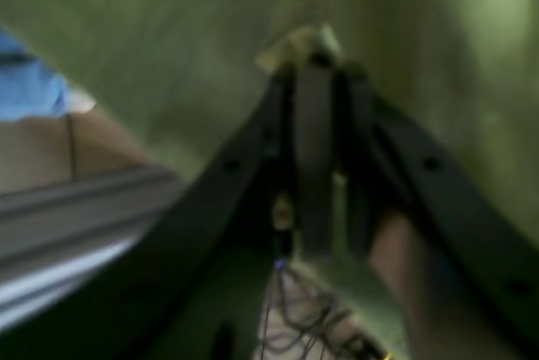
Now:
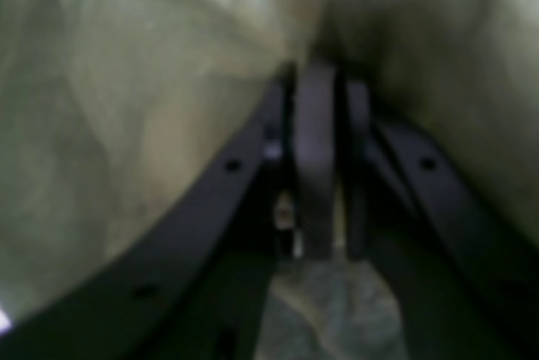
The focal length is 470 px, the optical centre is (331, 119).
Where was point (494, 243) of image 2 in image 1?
on the gripper
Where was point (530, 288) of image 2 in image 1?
on the gripper
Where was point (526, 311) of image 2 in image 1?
on the gripper
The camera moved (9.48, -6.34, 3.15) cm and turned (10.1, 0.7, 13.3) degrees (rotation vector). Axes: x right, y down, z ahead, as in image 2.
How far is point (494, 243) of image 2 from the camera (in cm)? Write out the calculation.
Same point in image 1: it moves with the camera, so can't triangulate
Depth by eye ≈ 6.6 cm
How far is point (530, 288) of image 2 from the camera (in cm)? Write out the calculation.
Same point in image 1: it moves with the camera, so can't triangulate
Depth by eye ≈ 5.9 cm
